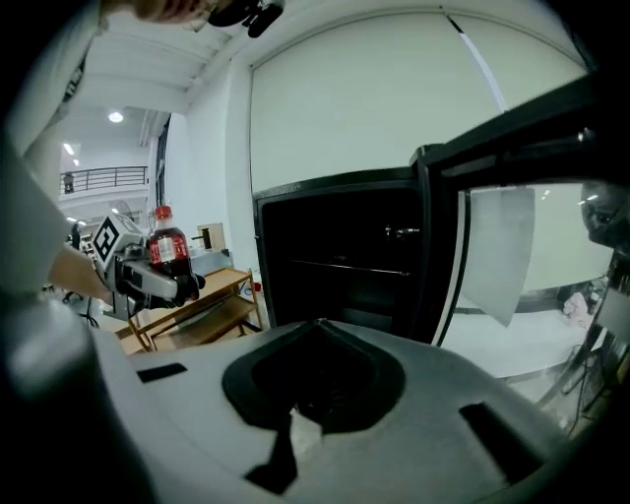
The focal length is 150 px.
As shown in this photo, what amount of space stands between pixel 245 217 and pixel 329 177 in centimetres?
110.5

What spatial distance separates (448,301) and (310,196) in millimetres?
270

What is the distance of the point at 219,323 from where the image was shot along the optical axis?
0.73 metres

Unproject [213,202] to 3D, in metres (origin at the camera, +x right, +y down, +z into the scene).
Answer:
(-0.883, -0.409, 1.119)

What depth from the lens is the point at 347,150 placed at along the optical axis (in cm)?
74.5

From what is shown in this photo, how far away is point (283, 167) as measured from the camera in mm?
974

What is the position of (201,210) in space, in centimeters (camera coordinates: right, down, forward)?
(-114.2, -39.4, 126.5)

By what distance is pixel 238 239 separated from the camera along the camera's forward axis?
1.12m

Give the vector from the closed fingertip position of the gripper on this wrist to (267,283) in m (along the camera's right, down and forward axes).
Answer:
(-0.120, 0.041, 0.277)

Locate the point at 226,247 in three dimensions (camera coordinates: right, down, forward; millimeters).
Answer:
(-713, -12, 1109)

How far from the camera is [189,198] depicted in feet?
4.59

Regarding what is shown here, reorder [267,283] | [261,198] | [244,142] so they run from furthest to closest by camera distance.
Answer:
[244,142], [267,283], [261,198]

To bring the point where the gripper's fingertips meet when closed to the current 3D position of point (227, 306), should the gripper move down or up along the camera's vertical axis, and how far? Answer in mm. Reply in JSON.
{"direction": "down", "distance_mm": 344}

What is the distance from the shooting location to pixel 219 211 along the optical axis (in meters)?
1.09

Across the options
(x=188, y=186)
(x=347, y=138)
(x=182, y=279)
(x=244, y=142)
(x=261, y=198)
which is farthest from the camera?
(x=188, y=186)

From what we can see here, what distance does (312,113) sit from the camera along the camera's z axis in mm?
777

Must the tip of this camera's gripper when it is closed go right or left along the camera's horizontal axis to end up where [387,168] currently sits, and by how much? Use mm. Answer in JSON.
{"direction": "right", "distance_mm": 116}

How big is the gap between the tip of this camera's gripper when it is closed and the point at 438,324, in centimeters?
17.8

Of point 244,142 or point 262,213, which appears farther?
point 244,142

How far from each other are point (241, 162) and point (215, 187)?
30.6 centimetres

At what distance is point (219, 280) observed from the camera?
802 millimetres

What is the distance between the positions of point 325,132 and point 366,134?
0.26m

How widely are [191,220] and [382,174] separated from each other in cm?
201.1

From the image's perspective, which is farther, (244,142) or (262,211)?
(244,142)

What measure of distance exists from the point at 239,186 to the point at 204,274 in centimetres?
73.1

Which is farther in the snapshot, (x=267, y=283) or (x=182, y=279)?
(x=267, y=283)

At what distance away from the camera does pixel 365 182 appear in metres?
0.21
